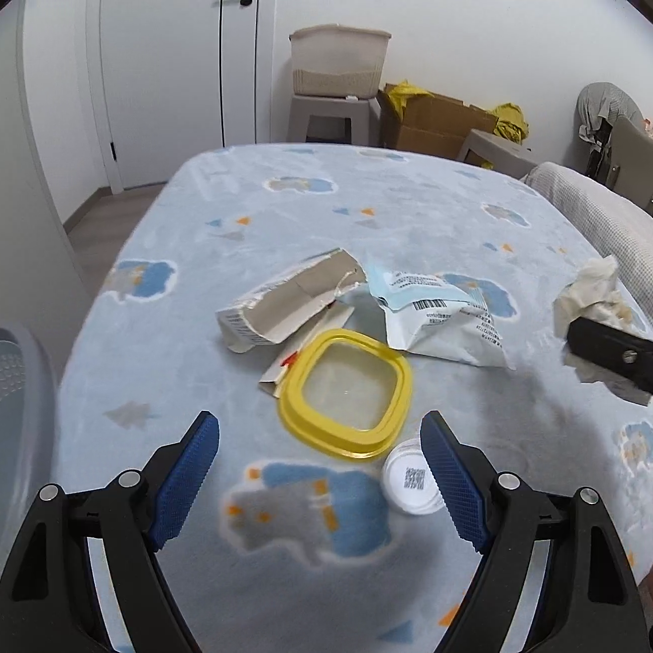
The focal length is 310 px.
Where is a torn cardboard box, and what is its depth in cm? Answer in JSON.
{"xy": [289, 307], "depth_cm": 15.9}
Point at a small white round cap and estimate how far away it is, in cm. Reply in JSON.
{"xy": [407, 485], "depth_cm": 14.3}
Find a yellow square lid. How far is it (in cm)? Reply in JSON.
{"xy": [349, 397], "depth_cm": 17.5}
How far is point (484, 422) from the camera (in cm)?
16.8
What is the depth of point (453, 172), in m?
0.45
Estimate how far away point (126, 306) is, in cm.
20.6
